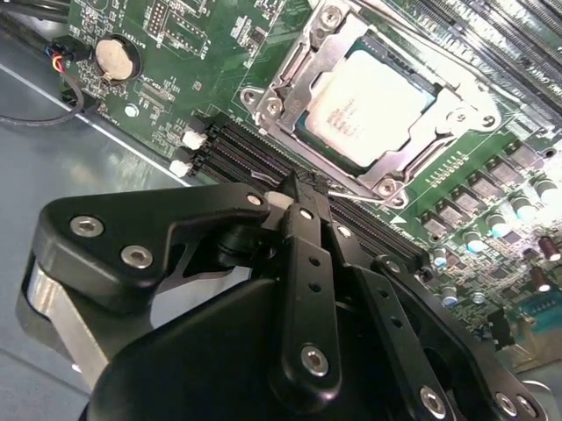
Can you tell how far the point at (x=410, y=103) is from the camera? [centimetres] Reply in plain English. Looking through the camera, the point at (x=410, y=103) is about 14.8 centimeters away.
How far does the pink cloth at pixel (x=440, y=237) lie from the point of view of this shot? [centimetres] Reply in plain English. I can't spot any pink cloth.
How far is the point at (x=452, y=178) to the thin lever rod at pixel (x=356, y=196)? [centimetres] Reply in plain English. Taking depth into account, the point at (x=452, y=178) and the thin lever rod at pixel (x=356, y=196) are 4.8 centimeters apart.
